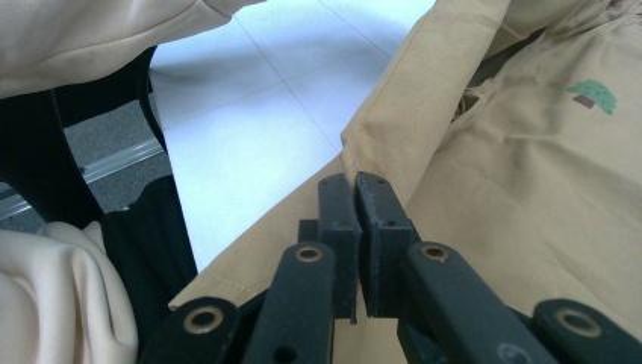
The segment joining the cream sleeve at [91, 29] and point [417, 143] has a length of 29.8 centimeters.
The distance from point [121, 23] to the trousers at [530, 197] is 33.8 centimeters.
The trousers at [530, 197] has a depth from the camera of 18.2 centimeters.
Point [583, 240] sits 16.5 centimeters from the camera.
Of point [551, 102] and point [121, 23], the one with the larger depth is point [121, 23].
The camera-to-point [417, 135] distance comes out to 15.5 centimeters.
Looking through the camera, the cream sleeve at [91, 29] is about 28.2 centimeters away.
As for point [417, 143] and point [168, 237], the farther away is point [168, 237].
